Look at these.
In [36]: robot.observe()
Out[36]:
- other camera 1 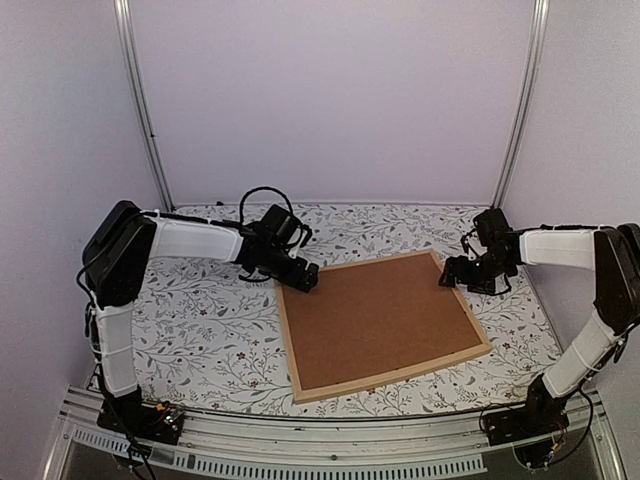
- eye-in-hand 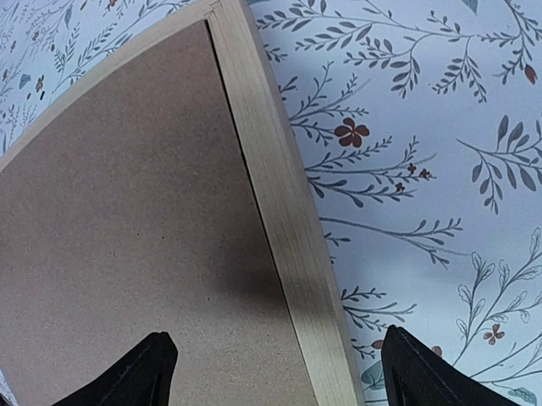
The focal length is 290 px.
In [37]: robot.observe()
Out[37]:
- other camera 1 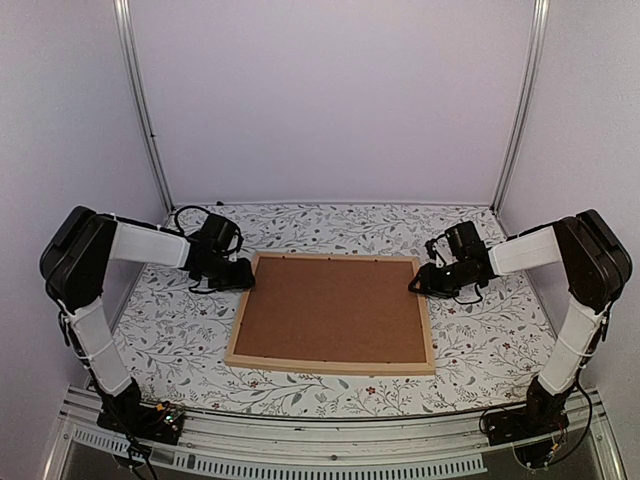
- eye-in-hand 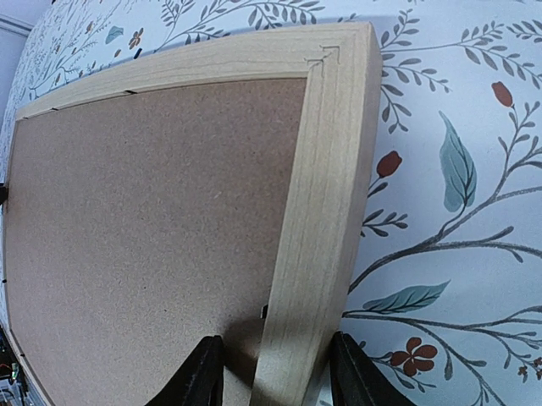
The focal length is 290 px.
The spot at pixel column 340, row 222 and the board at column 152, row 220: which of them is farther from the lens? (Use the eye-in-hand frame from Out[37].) the board at column 152, row 220
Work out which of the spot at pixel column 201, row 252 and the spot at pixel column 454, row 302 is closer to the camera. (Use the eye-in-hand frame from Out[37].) the spot at pixel column 454, row 302
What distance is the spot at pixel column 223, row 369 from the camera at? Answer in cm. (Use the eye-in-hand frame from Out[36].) 13 centimetres
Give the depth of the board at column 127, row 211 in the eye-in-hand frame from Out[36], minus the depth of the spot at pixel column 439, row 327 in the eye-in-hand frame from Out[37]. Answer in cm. 6 centimetres
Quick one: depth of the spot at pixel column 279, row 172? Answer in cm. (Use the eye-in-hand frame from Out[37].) 10 centimetres
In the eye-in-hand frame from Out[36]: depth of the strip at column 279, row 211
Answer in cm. 12 centimetres
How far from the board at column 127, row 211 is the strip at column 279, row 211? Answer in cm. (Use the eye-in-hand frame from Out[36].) 8 centimetres
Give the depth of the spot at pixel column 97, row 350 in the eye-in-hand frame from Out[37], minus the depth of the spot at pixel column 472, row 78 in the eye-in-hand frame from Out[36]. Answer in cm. 4 centimetres
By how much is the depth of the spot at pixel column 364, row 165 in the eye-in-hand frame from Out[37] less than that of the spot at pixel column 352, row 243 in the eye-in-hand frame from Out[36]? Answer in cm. 4 centimetres
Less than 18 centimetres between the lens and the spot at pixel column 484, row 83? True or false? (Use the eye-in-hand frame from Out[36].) true
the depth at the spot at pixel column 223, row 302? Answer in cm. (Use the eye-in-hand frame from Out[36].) 13 centimetres
